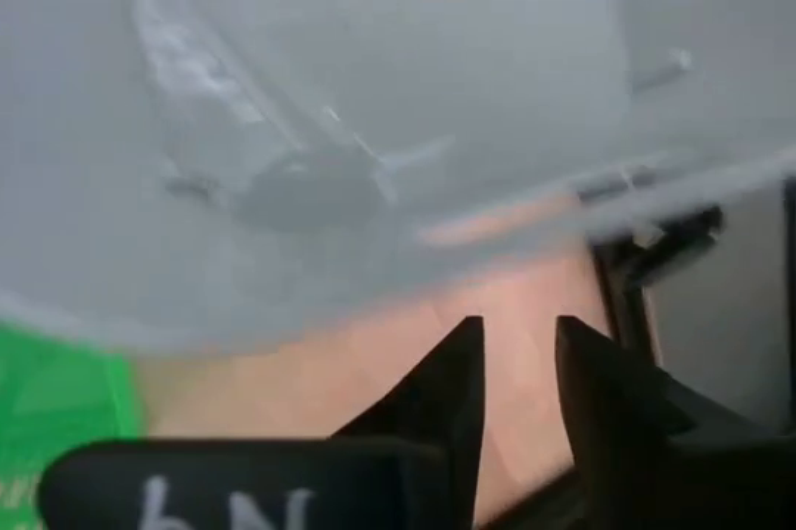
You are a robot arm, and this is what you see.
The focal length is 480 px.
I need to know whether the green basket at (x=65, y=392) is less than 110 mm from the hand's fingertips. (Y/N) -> N
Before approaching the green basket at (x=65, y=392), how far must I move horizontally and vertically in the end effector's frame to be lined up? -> 183 mm left; 67 mm down
